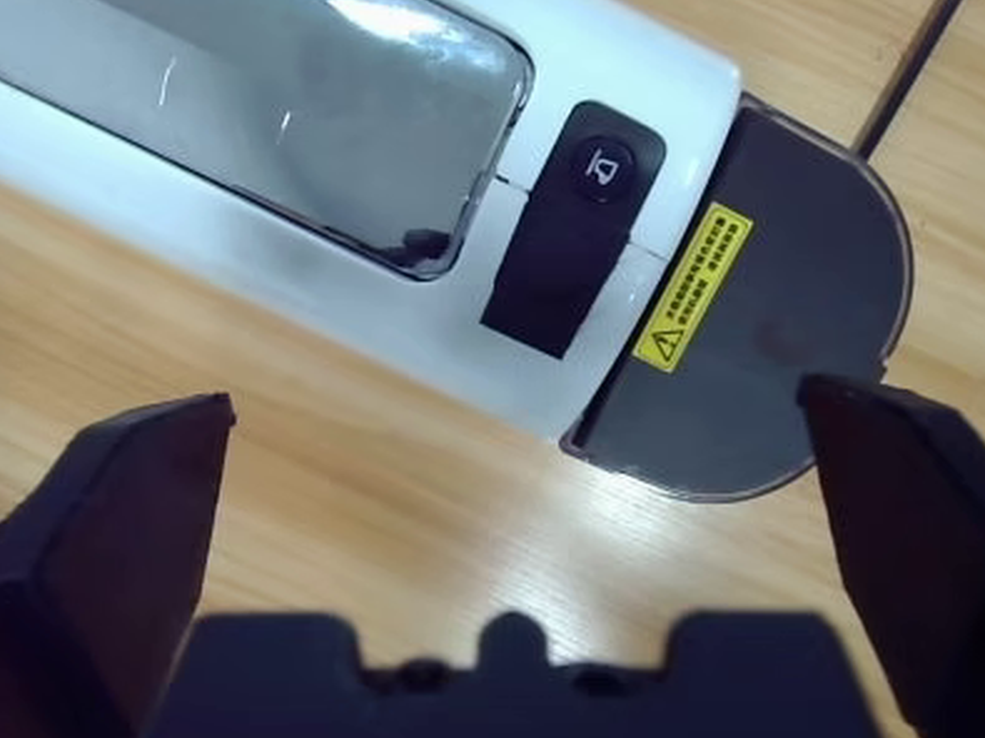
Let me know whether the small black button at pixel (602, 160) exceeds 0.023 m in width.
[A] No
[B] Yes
A
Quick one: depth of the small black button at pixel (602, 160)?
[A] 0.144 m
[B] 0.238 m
A
